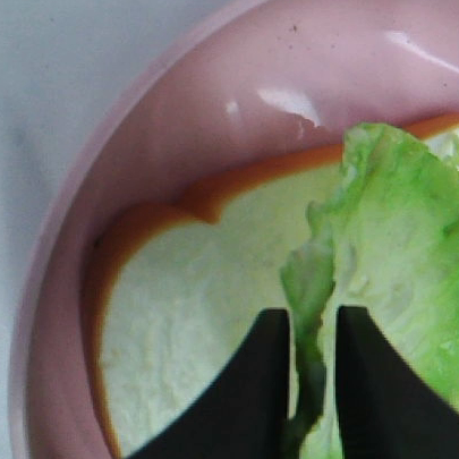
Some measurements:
Prompt: Is the plate @ column 371, row 39 still farther away than 6 centimeters along the line the tool tip is pointing?
Response: yes

Prompt: In the wrist camera image, what side-to-side and up-down translation aligns the tool tip with the plate @ column 371, row 39?
Response: right by 2.0 centimeters, then up by 5.8 centimeters

